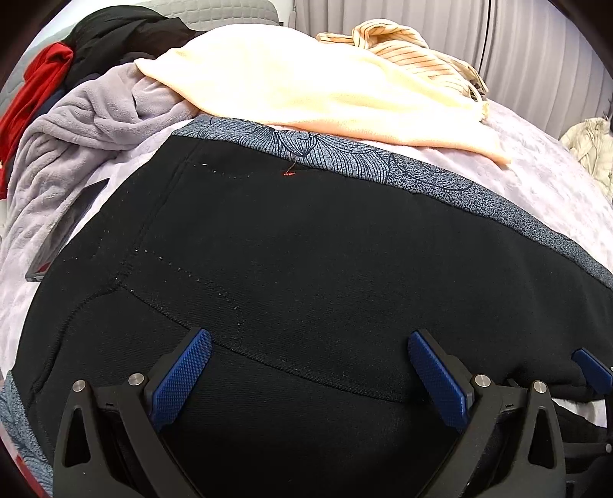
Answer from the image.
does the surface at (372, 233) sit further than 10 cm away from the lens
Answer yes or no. Yes
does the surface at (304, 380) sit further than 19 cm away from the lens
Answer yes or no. No
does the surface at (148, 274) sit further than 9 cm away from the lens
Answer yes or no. Yes
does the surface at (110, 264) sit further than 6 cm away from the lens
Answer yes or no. Yes
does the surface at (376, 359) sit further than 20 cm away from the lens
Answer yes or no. No
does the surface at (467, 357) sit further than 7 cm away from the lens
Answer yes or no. Yes
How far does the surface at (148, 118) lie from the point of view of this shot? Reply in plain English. Its depth is about 22.5 cm.
